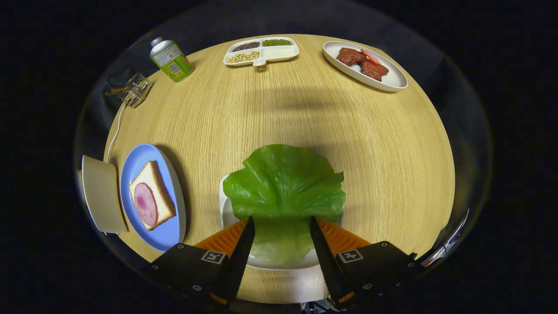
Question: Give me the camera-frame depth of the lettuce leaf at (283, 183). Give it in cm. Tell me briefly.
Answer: About 13.9 cm.

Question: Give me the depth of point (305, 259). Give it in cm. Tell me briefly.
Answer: About 12.9 cm.

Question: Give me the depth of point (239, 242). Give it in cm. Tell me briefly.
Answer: About 9.1 cm.

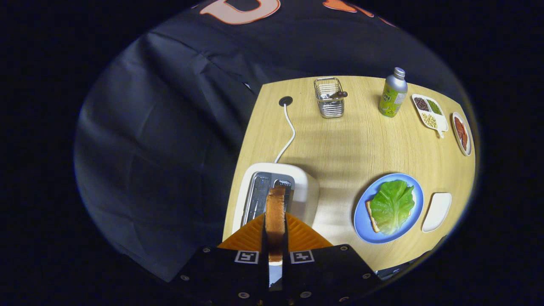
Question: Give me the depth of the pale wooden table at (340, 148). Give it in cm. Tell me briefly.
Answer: About 35.5 cm.

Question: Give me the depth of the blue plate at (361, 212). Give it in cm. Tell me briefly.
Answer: About 26.4 cm.

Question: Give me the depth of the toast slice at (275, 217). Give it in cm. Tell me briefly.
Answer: About 11.2 cm.

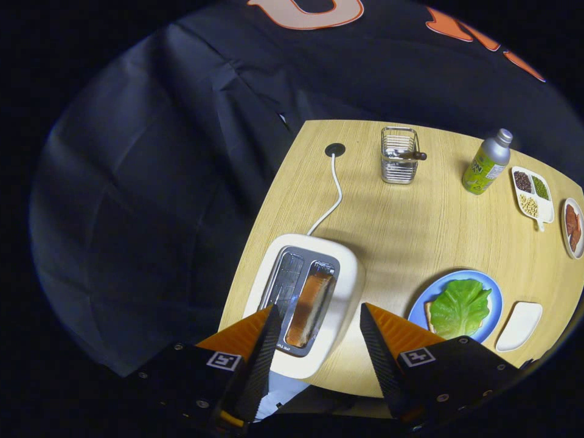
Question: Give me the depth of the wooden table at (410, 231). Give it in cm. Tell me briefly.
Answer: About 34.1 cm.

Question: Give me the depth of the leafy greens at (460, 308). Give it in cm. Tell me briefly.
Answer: About 21.6 cm.

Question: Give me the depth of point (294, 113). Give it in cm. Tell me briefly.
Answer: About 78.5 cm.

